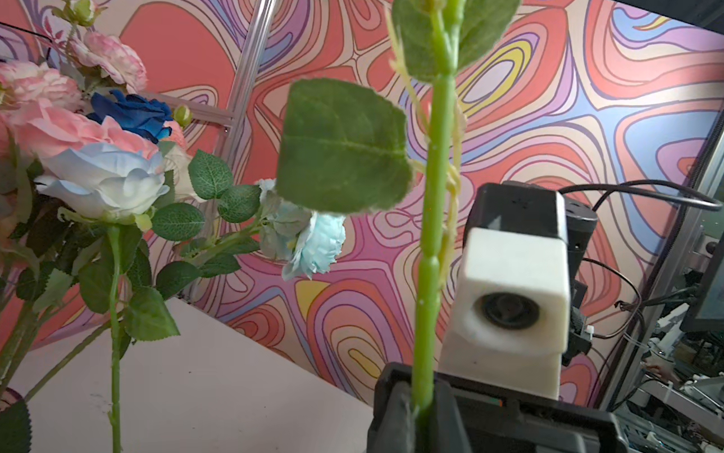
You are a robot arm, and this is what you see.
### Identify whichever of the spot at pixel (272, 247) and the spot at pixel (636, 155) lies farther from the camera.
the spot at pixel (636, 155)

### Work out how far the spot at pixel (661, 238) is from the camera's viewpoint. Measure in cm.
67.5 centimetres

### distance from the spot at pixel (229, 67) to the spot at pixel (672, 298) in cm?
104.8 centimetres

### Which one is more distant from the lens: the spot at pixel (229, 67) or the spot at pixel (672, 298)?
the spot at pixel (229, 67)

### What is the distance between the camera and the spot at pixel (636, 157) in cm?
67.3 centimetres

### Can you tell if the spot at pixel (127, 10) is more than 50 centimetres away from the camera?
yes

